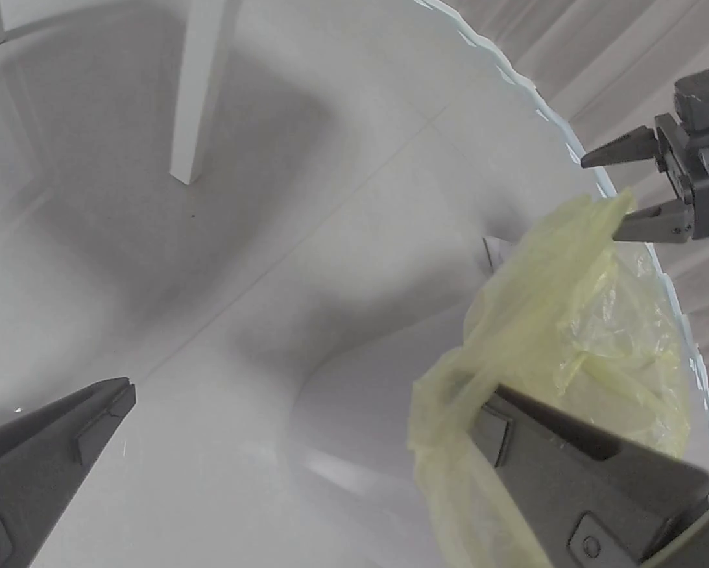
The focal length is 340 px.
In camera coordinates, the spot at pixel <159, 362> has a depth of 26.4 centimetres.
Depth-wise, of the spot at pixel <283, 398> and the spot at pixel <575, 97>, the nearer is the spot at pixel <283, 398>.
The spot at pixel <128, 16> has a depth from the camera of 33.2 centimetres.
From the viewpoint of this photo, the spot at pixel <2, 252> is 20.1 centimetres away.
